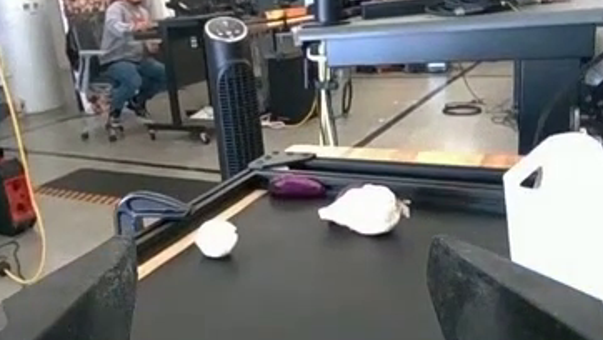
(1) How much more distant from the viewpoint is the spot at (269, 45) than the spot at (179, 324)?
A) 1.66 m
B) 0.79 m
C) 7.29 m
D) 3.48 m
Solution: D
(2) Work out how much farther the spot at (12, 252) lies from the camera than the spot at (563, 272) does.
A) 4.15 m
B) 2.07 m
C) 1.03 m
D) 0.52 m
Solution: B
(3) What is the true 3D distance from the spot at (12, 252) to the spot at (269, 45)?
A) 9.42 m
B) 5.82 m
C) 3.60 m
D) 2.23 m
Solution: D
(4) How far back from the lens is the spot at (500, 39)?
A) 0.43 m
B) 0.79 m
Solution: B
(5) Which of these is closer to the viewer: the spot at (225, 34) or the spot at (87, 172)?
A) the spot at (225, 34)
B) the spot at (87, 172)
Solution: A
